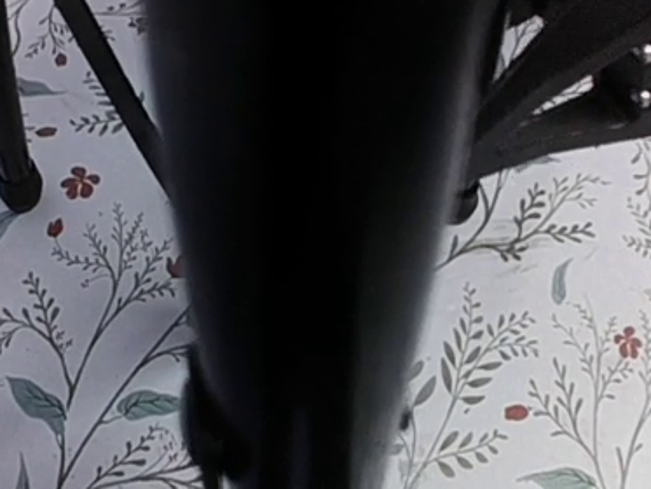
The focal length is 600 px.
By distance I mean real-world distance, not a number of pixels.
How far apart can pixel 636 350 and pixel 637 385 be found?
0.050ft

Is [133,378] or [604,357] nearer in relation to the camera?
[133,378]

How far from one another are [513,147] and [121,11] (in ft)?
0.765

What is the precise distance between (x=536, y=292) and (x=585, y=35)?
0.404 feet

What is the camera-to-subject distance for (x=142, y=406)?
18.9 cm

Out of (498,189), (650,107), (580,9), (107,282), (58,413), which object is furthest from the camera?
(498,189)

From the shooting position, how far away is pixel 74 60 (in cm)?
27.2

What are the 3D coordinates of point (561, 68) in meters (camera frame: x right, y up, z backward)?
(0.059, 0.044, -0.137)

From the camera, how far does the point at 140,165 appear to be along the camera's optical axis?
9.50 inches

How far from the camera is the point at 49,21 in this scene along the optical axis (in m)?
0.286

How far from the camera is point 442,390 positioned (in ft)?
0.671

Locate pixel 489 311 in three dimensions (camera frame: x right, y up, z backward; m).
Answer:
(0.063, -0.026, -0.223)

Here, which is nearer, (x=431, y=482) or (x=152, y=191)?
(x=431, y=482)

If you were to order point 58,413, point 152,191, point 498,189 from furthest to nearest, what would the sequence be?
point 498,189
point 152,191
point 58,413

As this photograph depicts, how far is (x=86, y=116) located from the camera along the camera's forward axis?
25.3 cm

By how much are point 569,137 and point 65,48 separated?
244 millimetres

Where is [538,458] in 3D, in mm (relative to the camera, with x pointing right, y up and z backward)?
(76, -76, -194)

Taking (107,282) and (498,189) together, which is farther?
(498,189)

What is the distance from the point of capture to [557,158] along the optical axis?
10.71 inches

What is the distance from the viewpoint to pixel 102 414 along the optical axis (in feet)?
0.606

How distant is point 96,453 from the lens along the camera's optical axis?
7.00 inches

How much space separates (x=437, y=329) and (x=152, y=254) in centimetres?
11.1

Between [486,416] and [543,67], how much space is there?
122 millimetres
